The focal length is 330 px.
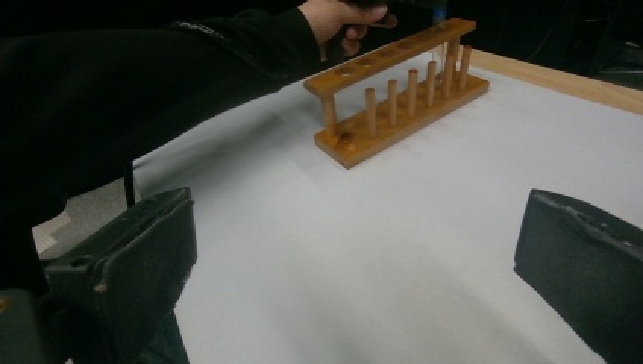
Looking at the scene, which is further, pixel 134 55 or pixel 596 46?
pixel 596 46

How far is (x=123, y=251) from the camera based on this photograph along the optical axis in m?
0.06

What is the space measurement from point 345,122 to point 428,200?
0.15 meters

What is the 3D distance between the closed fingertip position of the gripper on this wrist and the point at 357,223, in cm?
19.6

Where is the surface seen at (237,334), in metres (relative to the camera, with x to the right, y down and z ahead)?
(-0.061, 0.112, 0.241)

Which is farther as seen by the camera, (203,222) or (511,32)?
(511,32)

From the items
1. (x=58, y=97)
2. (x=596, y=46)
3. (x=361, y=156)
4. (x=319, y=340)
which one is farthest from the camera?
(x=596, y=46)

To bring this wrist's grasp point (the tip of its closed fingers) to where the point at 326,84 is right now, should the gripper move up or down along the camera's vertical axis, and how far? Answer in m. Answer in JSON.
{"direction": "up", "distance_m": 0.108}

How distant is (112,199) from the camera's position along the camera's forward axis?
4.929 ft

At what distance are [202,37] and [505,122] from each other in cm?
34.7

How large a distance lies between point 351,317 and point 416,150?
0.680 ft

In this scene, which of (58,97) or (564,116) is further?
(564,116)

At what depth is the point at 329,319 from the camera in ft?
0.79

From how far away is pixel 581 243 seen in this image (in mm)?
68

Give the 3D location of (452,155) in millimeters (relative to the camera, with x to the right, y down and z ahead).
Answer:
(142, -28, 356)

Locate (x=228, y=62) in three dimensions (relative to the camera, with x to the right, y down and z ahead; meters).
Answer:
(-0.094, -0.120, 0.334)

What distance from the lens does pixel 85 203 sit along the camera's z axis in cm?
150.2

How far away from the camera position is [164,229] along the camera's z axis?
0.07 metres

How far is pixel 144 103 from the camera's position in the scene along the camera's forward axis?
296mm

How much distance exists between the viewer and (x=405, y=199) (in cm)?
31.8

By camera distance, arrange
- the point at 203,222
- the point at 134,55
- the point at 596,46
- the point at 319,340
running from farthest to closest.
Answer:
the point at 596,46, the point at 203,222, the point at 134,55, the point at 319,340

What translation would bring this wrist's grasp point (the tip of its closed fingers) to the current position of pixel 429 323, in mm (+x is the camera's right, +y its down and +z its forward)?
(66, 92, 114)

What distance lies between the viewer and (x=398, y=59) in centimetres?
37.1

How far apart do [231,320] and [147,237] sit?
207 millimetres

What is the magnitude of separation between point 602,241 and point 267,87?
0.35 m

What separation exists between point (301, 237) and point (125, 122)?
188 mm

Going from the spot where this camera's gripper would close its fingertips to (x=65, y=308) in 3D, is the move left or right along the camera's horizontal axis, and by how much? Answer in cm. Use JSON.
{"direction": "left", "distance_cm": 5.3}
